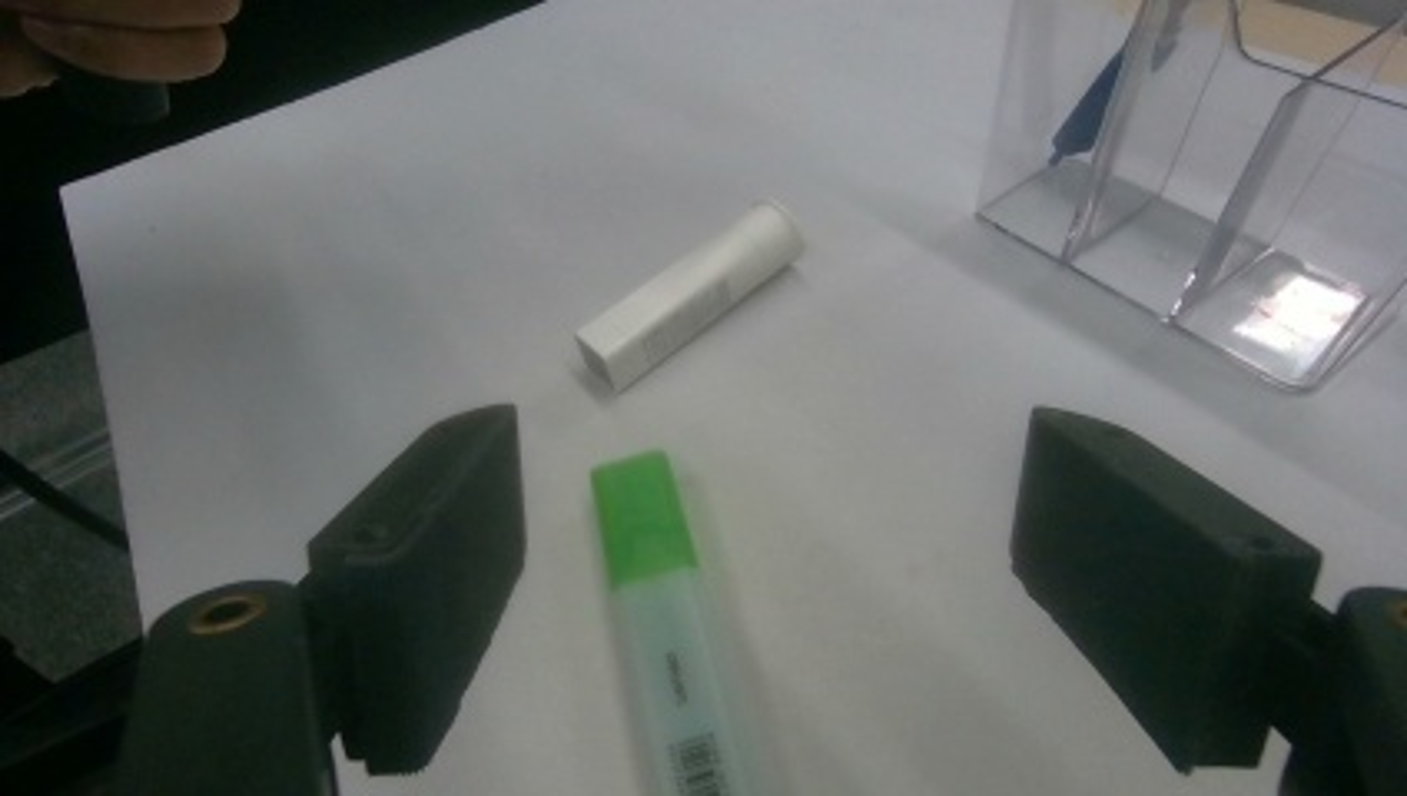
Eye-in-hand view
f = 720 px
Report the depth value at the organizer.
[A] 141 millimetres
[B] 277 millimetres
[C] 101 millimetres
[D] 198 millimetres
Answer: D
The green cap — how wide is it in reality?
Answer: 22 millimetres.
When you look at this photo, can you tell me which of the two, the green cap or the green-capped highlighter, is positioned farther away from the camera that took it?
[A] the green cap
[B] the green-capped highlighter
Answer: A
